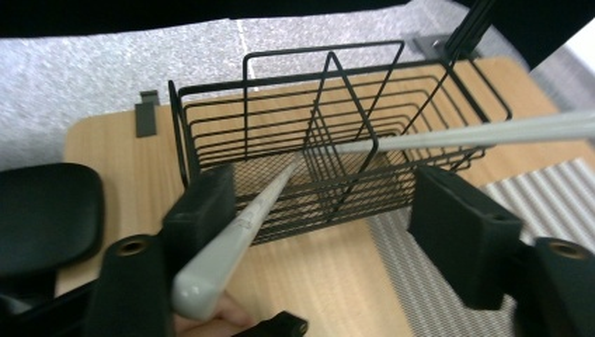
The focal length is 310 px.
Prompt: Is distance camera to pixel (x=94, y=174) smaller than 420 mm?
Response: Yep

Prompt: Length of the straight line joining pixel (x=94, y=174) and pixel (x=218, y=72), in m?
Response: 1.032

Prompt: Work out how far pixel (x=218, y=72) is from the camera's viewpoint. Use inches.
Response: 47.9

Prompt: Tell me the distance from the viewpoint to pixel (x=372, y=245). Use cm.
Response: 28.8

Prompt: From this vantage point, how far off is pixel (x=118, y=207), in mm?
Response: 277

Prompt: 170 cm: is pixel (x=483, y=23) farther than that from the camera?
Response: Nope

